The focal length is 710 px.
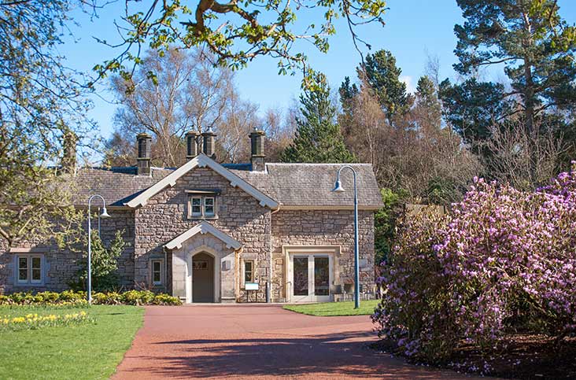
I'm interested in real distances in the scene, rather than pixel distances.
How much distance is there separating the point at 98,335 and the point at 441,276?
8116 millimetres

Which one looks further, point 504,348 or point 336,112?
point 336,112

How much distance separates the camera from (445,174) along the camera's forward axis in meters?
40.8

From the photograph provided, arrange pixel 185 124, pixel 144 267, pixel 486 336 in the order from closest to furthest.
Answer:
pixel 486 336 → pixel 144 267 → pixel 185 124

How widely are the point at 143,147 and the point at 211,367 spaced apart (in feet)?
73.3

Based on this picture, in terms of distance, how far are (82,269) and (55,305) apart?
5358mm

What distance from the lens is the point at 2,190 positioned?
11438 millimetres

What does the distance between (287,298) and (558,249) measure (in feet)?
69.5

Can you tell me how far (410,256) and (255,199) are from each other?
18792mm

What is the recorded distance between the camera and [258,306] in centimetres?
2864

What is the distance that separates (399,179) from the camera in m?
47.9

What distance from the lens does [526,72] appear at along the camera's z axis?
36.0 metres

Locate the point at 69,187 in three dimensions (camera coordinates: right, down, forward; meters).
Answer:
(-5.06, -0.05, 16.45)

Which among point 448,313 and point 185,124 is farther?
point 185,124

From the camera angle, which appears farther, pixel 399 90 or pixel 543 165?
pixel 399 90

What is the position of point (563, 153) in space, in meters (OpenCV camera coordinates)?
(12.96, -1.74, 33.47)

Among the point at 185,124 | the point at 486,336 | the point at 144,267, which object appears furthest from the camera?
the point at 185,124

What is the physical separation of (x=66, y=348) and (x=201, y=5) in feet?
26.6

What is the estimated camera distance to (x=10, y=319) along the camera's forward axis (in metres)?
19.5

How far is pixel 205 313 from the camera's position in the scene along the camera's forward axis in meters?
24.5

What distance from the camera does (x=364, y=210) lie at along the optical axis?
32.0 meters

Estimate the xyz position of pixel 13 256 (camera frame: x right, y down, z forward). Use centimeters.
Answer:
(-1200, 293, 3109)

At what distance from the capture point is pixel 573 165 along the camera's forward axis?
12594 mm
